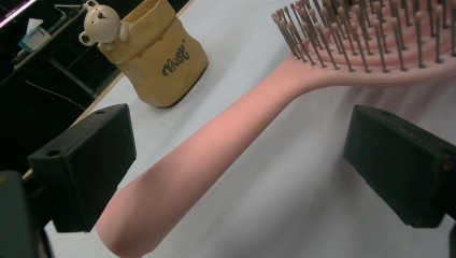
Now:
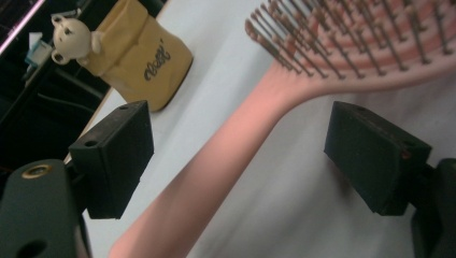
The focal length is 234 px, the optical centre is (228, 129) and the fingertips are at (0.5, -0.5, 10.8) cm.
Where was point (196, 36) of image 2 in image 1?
[213, 43]
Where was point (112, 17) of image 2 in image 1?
[142, 11]
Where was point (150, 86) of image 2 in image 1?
[165, 81]
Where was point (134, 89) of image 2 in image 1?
[150, 82]
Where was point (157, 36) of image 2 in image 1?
[180, 36]
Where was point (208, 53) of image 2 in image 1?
[224, 60]
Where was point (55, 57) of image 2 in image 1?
[82, 38]
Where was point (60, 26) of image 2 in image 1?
[94, 9]
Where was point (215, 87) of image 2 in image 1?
[230, 91]
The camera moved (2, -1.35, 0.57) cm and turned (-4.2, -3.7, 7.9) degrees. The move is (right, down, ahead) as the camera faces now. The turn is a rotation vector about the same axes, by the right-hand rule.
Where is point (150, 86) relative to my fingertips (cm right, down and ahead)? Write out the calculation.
In image 1: (165, 81)
Lens distortion: small
With the camera's turn undone = (165, 81) rotated by (4.2, 3.7, -7.9) degrees = (173, 72)
Parallax in x = 173 - 150 = 23 px
Pixels from centre = 173 - 228 = -55 px
Depth = (focal length * move right - pixels from centre * move ahead) / parallax = (234 * 2 - (-55) * 0.57) / 23 = (468 - (-31.35)) / 23 = 499.35 / 23 = 21.7 cm
Right of the camera = (x - centre x) * depth / focal length = (150 - 228) * 21.7 / 234 = -7.2 cm
Down from the camera = (y - centre y) * depth / focal length = (86 - 129) * 21.7 / 234 = -4.0 cm
From the fingertips = (right, down, depth) - fingertips = (-7.2, -4.0, 21.7) - (0.5, -0.5, 10.8) = (-7.7, -3.5, 10.9) cm
Is that point where the fingertips would close? no
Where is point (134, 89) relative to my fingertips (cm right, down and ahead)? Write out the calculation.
In image 1: (150, 82)
Lens distortion: small
With the camera's turn undone = (150, 82) rotated by (4.2, 3.7, -7.9) degrees = (159, 75)
Parallax in x = 159 - 134 = 25 px
Pixels from centre = 159 - 228 = -69 px
Depth = (focal length * move right - pixels from centre * move ahead) / parallax = (234 * 2 - (-69) * 0.57) / 25 = (468 - (-39.33)) / 25 = 507.33 / 25 = 20.3 cm
Right of the camera = (x - centre x) * depth / focal length = (134 - 228) * 20.3 / 234 = -8.2 cm
Down from the camera = (y - centre y) * depth / focal length = (89 - 129) * 20.3 / 234 = -3.5 cm
From the fingertips = (right, down, depth) - fingertips = (-8.2, -3.5, 20.3) - (0.5, -0.5, 10.8) = (-8.7, -3.0, 9.5) cm
Is that point where the fingertips would close? no
